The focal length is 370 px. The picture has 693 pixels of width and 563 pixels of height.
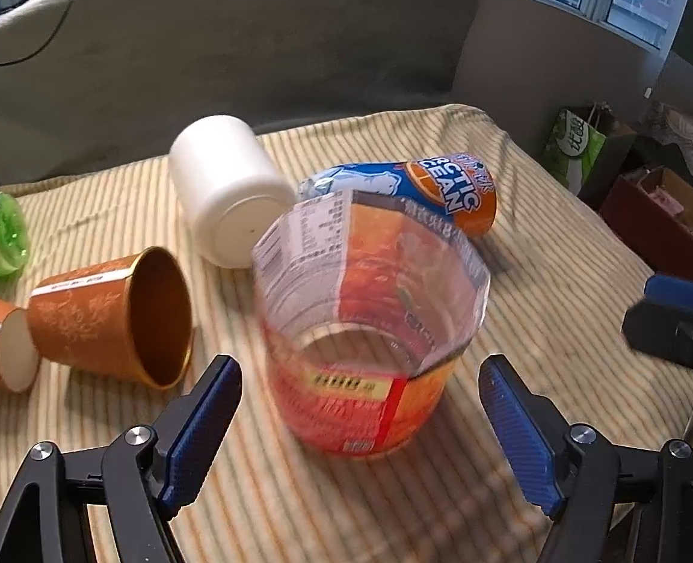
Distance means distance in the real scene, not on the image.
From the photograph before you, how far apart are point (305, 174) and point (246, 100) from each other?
0.142m

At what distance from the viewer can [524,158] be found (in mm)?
349

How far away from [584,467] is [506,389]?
34mm

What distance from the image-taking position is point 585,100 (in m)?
0.553

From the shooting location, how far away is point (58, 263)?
0.219m

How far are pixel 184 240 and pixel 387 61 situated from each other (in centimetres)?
32.1

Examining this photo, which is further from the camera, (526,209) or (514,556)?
(526,209)

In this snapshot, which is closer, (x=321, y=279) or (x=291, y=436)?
(x=321, y=279)

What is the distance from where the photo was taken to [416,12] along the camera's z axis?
0.347m

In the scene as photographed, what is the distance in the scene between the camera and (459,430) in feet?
0.564

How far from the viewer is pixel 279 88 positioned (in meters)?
0.366

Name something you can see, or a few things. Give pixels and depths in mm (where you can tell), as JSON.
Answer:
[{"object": "orange label", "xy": [369, 335]}, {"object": "white cup", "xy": [228, 191], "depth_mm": 187}, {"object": "blue-orange cup", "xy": [428, 188], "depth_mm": 211}, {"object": "striped cloth", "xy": [306, 523], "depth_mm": 139}]

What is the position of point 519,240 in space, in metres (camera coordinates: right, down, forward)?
(0.136, -0.031, 0.267)

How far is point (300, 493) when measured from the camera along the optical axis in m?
0.149

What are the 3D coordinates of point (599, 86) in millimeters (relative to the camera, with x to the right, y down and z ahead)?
(505, -384, 534)

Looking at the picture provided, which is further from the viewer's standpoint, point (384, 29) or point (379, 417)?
point (384, 29)

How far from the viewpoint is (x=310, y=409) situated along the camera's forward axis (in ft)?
0.405

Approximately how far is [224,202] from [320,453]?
0.136 metres
